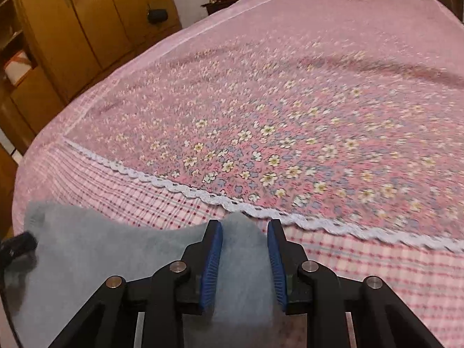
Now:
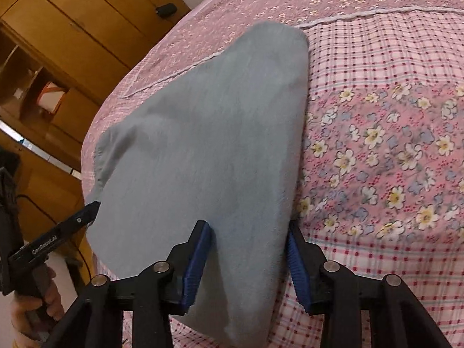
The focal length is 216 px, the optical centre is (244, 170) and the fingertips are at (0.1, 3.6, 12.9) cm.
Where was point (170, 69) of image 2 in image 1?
[114, 146]
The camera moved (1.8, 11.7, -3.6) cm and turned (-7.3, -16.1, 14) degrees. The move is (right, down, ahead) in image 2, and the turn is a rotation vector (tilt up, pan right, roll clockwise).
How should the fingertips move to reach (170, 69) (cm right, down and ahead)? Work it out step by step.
Match in image 1: (114, 146)
Lens distortion: too large to triangulate
Depth by eye ~ 26.2 cm
Right of the camera ~ -10.2 cm
Down from the camera ~ -14.0 cm
Offset = (right, down, depth) - fingertips = (-10.2, -14.0, 26.2) - (0.1, 3.6, 12.9) = (-10.3, -17.6, 13.3) cm
Would the fingertips close on that exact spot? no
